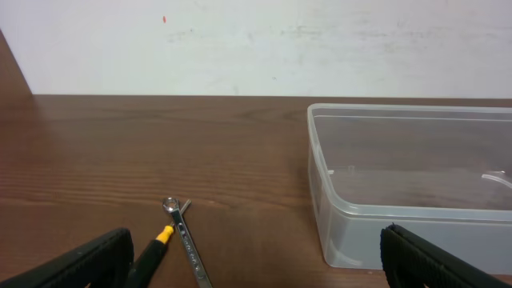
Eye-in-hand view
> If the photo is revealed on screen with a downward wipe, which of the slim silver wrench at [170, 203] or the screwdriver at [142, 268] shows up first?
the slim silver wrench
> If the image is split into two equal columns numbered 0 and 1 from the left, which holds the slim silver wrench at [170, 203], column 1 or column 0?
column 0
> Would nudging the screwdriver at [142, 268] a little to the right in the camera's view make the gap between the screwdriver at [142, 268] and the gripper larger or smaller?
smaller
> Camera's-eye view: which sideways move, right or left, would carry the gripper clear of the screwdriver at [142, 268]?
right
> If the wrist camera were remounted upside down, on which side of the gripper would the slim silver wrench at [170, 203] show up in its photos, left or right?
right
